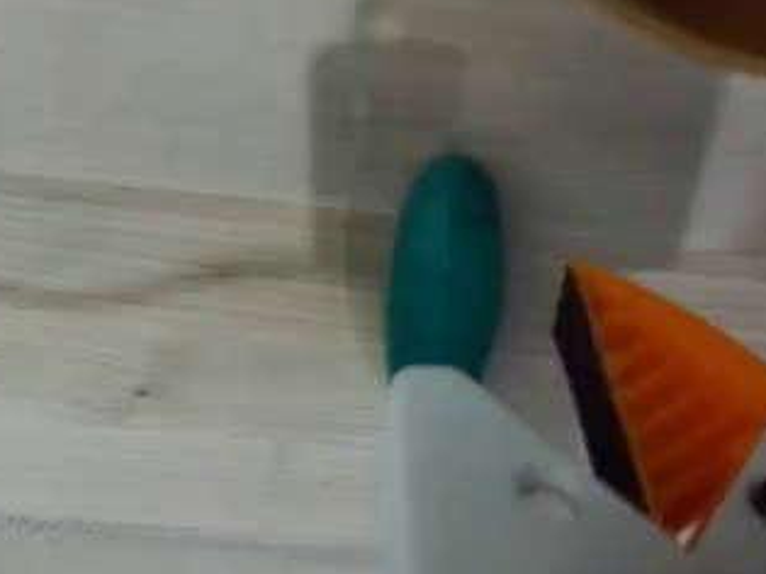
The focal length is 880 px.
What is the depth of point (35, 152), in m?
0.242
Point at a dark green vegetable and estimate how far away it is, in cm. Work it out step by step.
Position in the image: (446, 259)
Edge pixels: (390, 266), (504, 266)
Size in the image = 504 − 390 = 114 px
Actual size ≈ 3.0 cm
Distance from the camera = focal length × actual size / size in the image = 880 × 3.0 / 114 = 23.2 cm
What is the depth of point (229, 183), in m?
0.247
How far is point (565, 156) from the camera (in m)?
0.244
